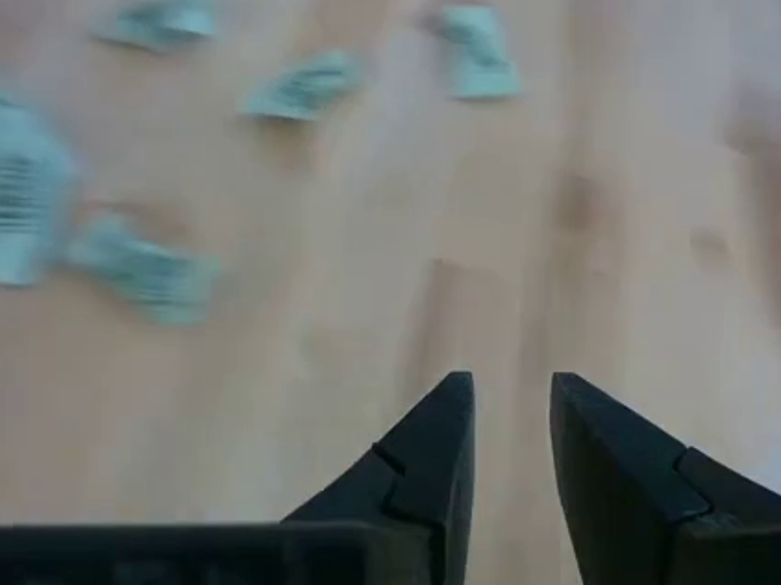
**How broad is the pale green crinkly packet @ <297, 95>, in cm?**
Maybe 2.3 cm.

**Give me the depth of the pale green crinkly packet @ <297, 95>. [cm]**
It's 25.0 cm away.

